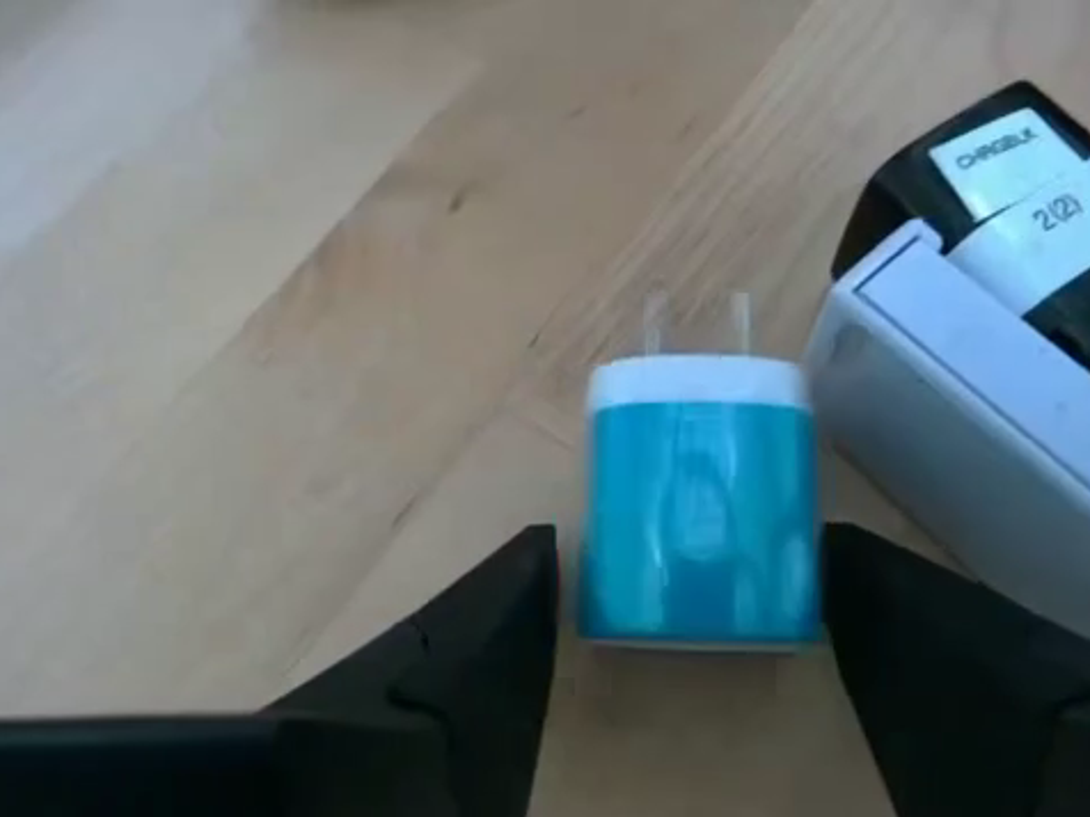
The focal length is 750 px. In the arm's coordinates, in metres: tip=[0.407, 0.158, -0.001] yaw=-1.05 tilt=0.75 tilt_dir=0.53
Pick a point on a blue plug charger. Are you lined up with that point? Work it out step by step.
Blue plug charger: at (697, 516)
Where the gripper would land, going straight down: (686, 549)
Error right in the image ≈ -0.001 m
Error up in the image ≈ -0.002 m
Image right, in the arm's axes = (cos(yaw), sin(yaw)) = (cos(-1.05), sin(-1.05)) = (0.498, -0.867)
Image up, in the arm's axes = (-sin(yaw), cos(yaw)) = (0.867, 0.498)
Move = error right × image right + error up × image up = -0.001 × (0.498, -0.867) + (-0.002) × (0.867, 0.498) = (-0.002, 0.000) m
New position = tip + move = (0.407, 0.158) + (-0.002, 0.000) = (0.405, 0.158) m
Length of the move = √((-0.002)² + 0.000²) = 0.002 m
Lined up (within 0.02 m)? 0.002 < 0.02, so yes
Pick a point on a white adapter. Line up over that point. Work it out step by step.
White adapter: at (1047, 484)
Where the gripper would land, going straight down: (686, 549)
Error right in the image ≈ 0.038 m
Error up in the image ≈ 0.000 m
Image right, in the arm's axes = (cos(yaw), sin(yaw)) = (cos(-1.05), sin(-1.05)) = (0.498, -0.867)
Image up, in the arm's axes = (-sin(yaw), cos(yaw)) = (0.867, 0.498)
Move = error right × image right + error up × image up = 0.038 × (0.498, -0.867) + 0.000 × (0.867, 0.498) = (0.019, -0.033) m
New position = tip + move = (0.407, 0.158) + (0.019, -0.033) = (0.426, 0.125) m
Length of the move = √(0.019² + (-0.033)²) = 0.038 m
Lined up before moving (within 0.02 m)? 0.038 ≥ 0.02, so no
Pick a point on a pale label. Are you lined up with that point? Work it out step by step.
Pale label: at (1024, 184)
Where the gripper would land, going straight down: (686, 549)
Error right in the image ≈ 0.043 m
Error up in the image ≈ 0.040 m
Image right, in the arm's axes = (cos(yaw), sin(yaw)) = (cos(-1.05), sin(-1.05)) = (0.498, -0.867)
Image up, in the arm's axes = (-sin(yaw), cos(yaw)) = (0.867, 0.498)
Move = error right × image right + error up × image up = 0.043 × (0.498, -0.867) + 0.040 × (0.867, 0.498) = (0.056, -0.017) m
New position = tip + move = (0.407, 0.158) + (0.056, -0.017) = (0.463, 0.141) m
Length of the move = √(0.056² + (-0.017)²) = 0.059 m
Lined up (within 0.02 m)? 0.059 ≥ 0.02, so no
